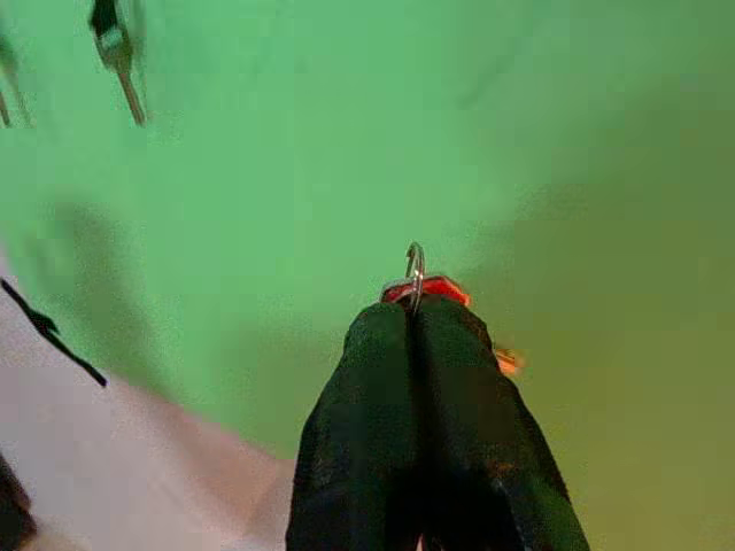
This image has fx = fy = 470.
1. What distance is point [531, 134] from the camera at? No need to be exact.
~14 centimetres.
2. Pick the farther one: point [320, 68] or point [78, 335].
Point [78, 335].
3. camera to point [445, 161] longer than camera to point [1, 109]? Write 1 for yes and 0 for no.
0
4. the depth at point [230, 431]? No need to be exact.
~32 centimetres.
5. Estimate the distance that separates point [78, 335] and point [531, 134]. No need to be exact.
~38 centimetres.
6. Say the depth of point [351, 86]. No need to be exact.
~16 centimetres.
